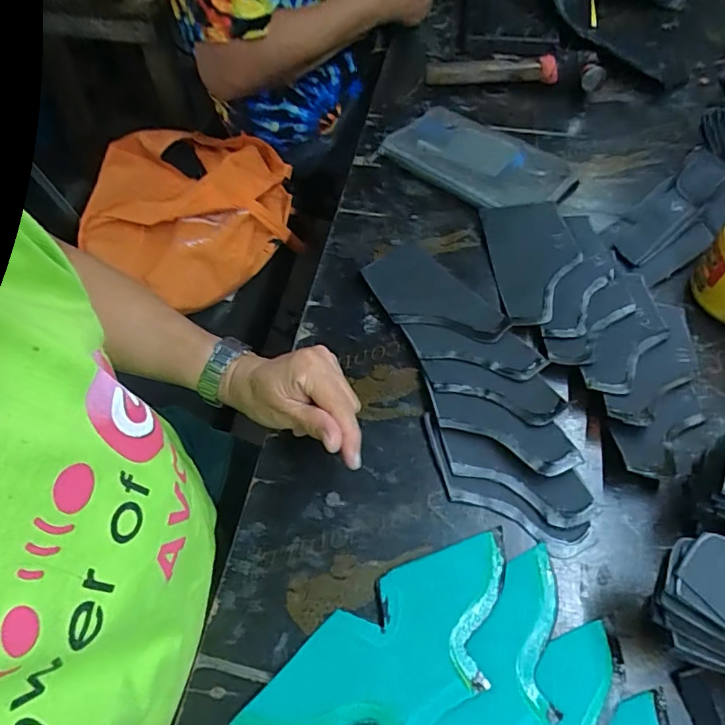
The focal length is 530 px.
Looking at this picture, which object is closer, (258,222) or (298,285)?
(258,222)

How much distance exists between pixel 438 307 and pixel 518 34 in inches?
20.63

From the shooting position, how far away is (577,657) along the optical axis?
0.34 metres

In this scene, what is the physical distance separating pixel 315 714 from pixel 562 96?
0.74m

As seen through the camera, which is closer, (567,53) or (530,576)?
(530,576)

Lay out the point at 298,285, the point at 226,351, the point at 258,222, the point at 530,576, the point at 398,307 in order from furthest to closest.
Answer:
the point at 298,285 → the point at 258,222 → the point at 398,307 → the point at 226,351 → the point at 530,576

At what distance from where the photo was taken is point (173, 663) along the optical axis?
0.32 meters

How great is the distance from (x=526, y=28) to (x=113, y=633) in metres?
0.89

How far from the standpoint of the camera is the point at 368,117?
2.382ft

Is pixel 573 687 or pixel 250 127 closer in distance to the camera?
pixel 573 687

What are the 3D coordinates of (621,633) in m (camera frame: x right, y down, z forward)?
(0.174, 0.183, 0.355)

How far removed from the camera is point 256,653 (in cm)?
35.5

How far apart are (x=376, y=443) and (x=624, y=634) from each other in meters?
0.22

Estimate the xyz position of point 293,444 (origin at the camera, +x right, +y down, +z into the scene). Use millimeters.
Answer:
(-57, 68, 438)

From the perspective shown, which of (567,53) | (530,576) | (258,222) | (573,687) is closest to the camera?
(573,687)

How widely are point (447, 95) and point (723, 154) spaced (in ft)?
1.15

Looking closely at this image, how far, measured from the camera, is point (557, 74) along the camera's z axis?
0.69 m

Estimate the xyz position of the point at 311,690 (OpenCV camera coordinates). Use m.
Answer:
(-0.033, 0.208, 0.334)

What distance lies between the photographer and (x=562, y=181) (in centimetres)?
58.2

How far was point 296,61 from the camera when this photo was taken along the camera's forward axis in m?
0.72

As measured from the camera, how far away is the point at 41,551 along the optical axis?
8.92 inches

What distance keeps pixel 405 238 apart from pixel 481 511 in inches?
11.81

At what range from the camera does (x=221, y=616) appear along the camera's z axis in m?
0.37
